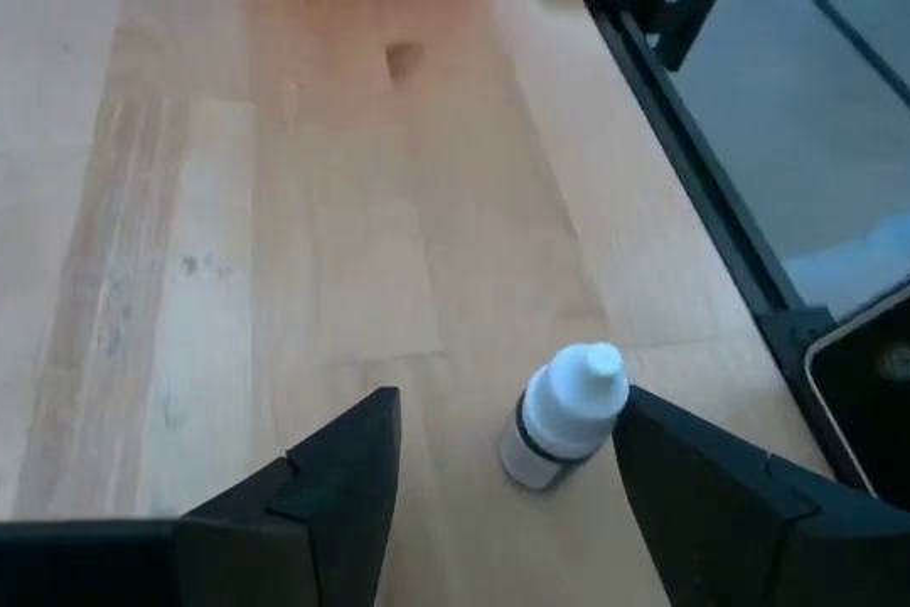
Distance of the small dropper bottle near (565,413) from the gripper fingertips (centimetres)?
1.6 centimetres

